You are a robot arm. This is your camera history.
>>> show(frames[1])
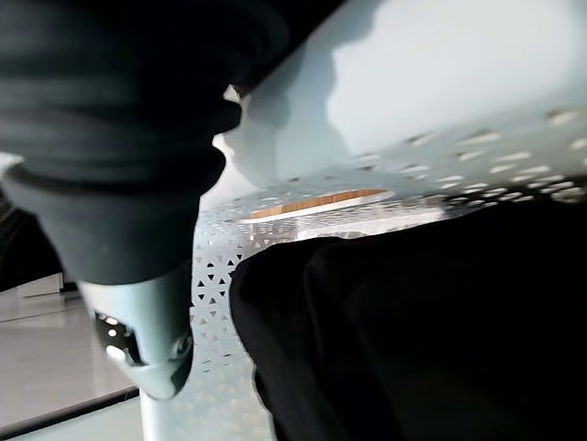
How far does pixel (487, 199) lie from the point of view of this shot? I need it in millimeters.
108
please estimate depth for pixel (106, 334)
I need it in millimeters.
72
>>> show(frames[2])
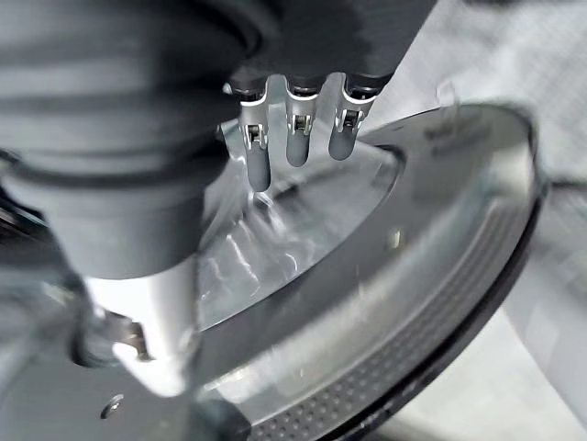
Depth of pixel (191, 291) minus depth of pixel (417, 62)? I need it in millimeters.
-456
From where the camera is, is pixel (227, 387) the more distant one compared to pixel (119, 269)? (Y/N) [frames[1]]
Y
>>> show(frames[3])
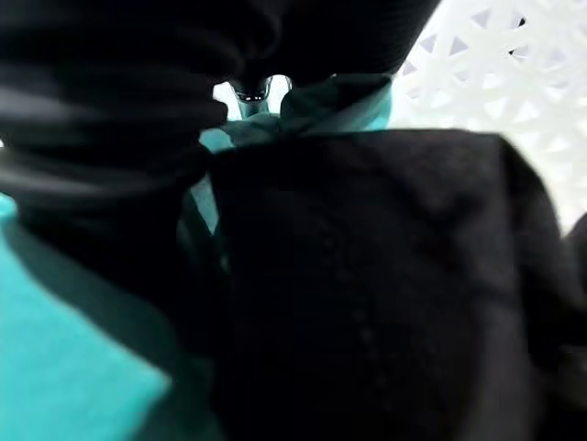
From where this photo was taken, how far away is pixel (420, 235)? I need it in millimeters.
88
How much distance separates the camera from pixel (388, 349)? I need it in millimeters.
78
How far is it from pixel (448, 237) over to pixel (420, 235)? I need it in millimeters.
11
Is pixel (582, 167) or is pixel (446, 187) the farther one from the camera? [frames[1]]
pixel (446, 187)
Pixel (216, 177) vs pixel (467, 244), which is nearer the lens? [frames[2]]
pixel (216, 177)
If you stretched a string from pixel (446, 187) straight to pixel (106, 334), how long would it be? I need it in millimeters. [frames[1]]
113
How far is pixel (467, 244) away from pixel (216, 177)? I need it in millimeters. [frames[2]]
75
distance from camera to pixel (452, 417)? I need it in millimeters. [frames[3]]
71
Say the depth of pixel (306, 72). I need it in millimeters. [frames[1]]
62
